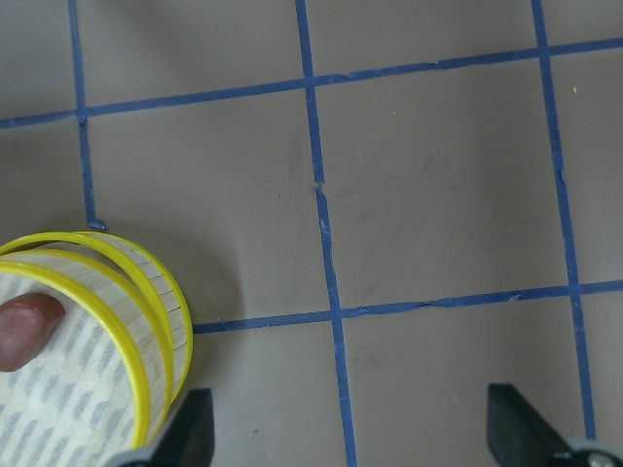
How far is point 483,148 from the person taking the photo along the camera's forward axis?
1.482ft

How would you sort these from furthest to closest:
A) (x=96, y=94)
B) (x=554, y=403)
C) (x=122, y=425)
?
(x=96, y=94) > (x=554, y=403) > (x=122, y=425)

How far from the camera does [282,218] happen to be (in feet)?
1.51

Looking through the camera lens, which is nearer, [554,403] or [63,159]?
[554,403]

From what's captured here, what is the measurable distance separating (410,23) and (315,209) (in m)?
0.21

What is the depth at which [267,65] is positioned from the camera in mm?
466

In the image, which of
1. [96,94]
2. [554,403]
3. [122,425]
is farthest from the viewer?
[96,94]

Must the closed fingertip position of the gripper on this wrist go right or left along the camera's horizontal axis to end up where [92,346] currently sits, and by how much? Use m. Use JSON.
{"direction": "left", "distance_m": 0.197}

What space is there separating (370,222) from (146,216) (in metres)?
0.23

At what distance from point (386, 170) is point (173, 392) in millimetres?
299

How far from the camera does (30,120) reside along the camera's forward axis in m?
0.48

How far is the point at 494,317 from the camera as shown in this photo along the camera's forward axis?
1.453 feet

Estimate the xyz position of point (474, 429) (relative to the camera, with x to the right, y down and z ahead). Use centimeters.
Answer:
(15.6, 19.0, 43.9)

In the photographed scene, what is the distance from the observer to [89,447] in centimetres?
38.5

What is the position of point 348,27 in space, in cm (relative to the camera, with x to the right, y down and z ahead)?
(3.6, -21.1, 46.2)

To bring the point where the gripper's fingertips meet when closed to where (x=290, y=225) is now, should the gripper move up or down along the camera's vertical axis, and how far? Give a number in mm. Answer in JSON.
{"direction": "up", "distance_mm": 66}

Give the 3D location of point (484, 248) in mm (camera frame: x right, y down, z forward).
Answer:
(169, 15, 447)

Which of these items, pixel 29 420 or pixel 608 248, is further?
pixel 608 248

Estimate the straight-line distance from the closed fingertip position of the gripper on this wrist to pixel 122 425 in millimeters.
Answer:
297

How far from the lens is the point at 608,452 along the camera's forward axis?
10.4 centimetres

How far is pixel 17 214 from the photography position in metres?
0.48

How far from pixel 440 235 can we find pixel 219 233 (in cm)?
22.3

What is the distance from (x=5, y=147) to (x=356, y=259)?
39.1cm

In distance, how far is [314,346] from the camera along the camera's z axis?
0.45m

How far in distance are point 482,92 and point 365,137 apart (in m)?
0.12

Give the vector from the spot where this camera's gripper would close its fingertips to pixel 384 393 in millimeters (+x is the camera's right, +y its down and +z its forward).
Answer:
(57, 100, 285)
